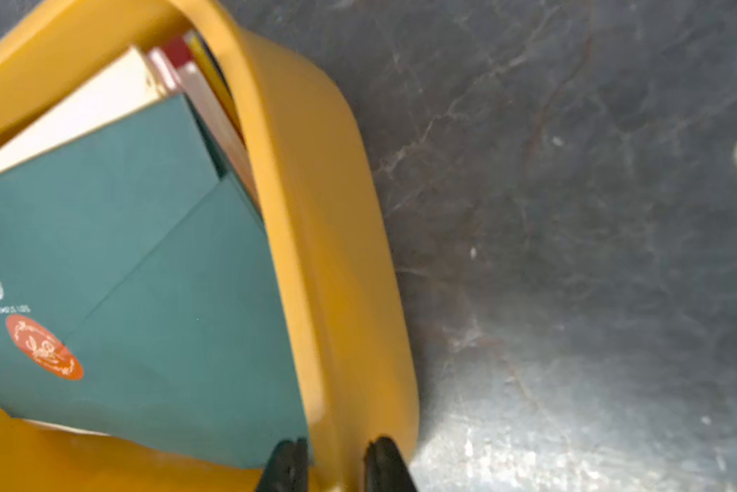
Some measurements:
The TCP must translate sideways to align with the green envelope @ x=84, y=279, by 7.9 cm left.
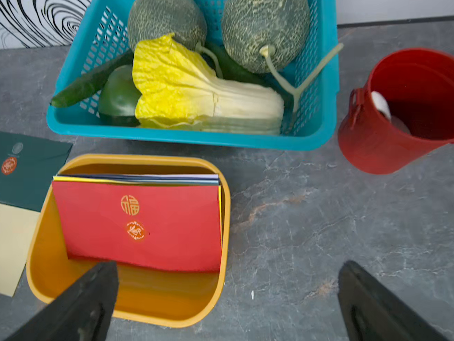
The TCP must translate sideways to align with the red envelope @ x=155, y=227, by 9.0 cm left.
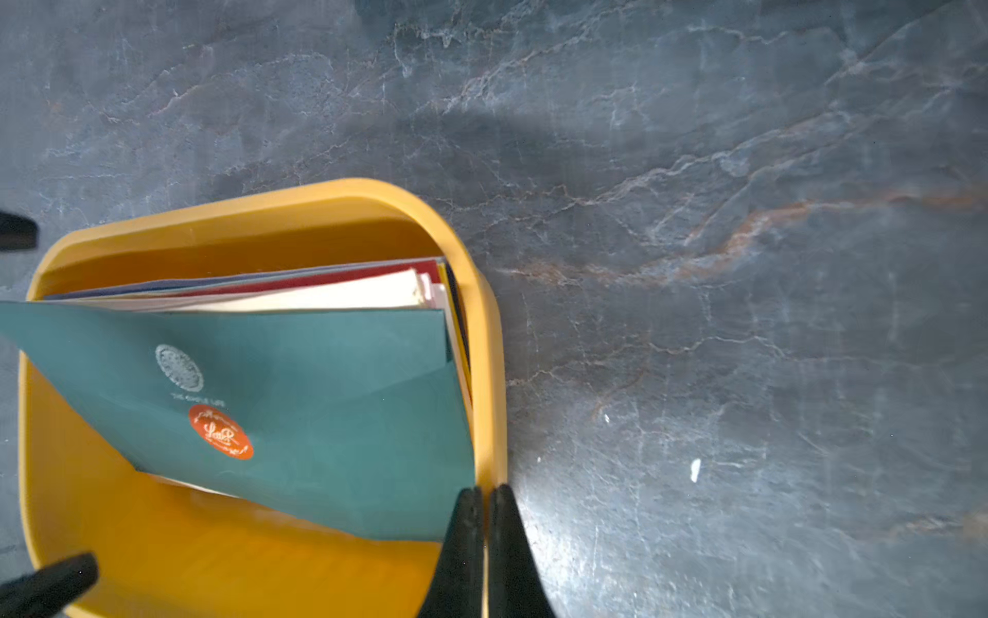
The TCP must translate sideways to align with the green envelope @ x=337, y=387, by 5.4 cm left.
